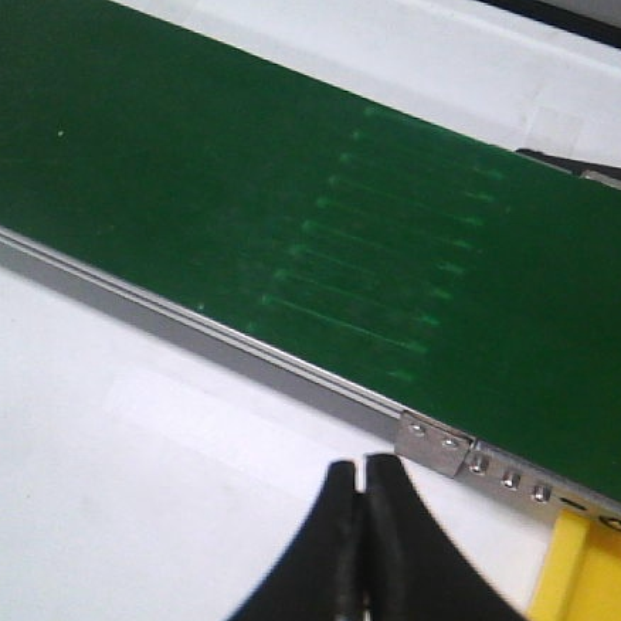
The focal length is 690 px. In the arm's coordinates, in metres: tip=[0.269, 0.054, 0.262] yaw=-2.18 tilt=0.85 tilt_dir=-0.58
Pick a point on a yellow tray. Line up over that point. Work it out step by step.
Yellow tray: pixel (604, 597)
Where the gripper would land: (386, 618)
Gap right in the image ≈ 0.104 m
Gap up in the image ≈ 0.013 m
Image right, in the arm's axes = (cos(yaw), sin(yaw)) = (cos(-2.18), sin(-2.18)) = (-0.572, -0.820)
Image up, in the arm's axes = (-sin(yaw), cos(yaw)) = (0.820, -0.572)
Move = gap right × image right + gap up × image up = 0.104 × (-0.572, -0.820) + 0.013 × (0.820, -0.572) = (-0.049, -0.093) m
Goal = tip + move = (0.269, 0.054) + (-0.049, -0.093) = (0.220, -0.039) m
Distance to move = √((-0.049)² + (-0.093)²) = 0.105 m
Lined up before moving (within 0.02 m)? 0.105 ≥ 0.02, so no
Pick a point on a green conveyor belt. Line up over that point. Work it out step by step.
Green conveyor belt: pixel (519, 299)
Where the gripper would land: (386, 618)
Gap right in the image ≈ 0.068 m
Gap up in the image ≈ 0.134 m
Image right, in the arm's axes = (cos(yaw), sin(yaw)) = (cos(-2.18), sin(-2.18)) = (-0.572, -0.820)
Image up, in the arm's axes = (-sin(yaw), cos(yaw)) = (0.820, -0.572)
Move = gap right × image right + gap up × image up = 0.068 × (-0.572, -0.820) + 0.134 × (0.820, -0.572) = (0.071, -0.132) m
Goal = tip + move = (0.269, 0.054) + (0.071, -0.132) = (0.340, -0.078) m
Distance to move = √(0.071² + (-0.132)²) = 0.150 m
Lined up before moving (within 0.02 m)? 0.150 ≥ 0.02, so no
